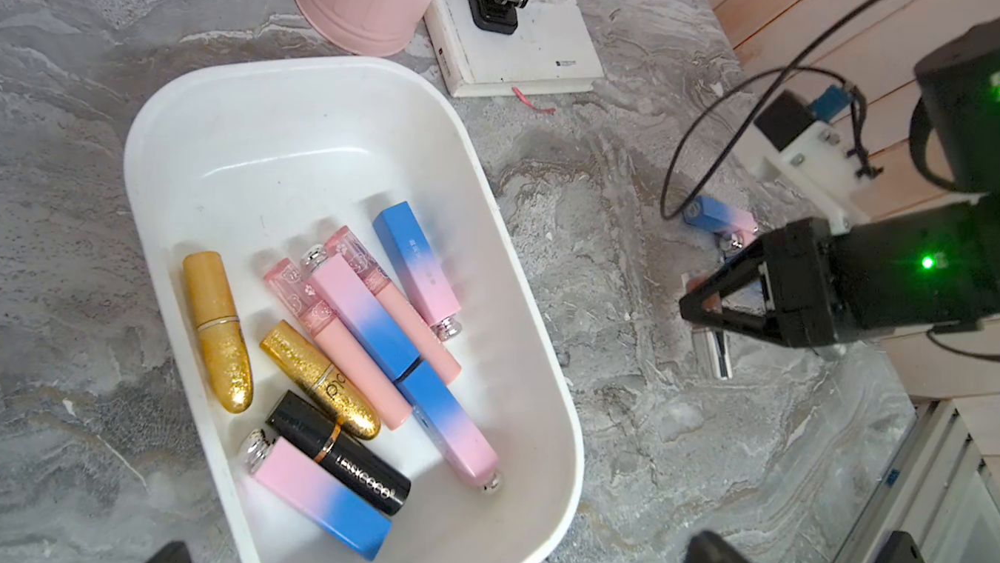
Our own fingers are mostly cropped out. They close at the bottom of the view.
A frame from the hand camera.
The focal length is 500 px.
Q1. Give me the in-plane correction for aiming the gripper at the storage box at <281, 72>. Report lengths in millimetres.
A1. 75 millimeters left; 61 millimeters up

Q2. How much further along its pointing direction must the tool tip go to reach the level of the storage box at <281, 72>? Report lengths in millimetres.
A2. about 186 millimeters

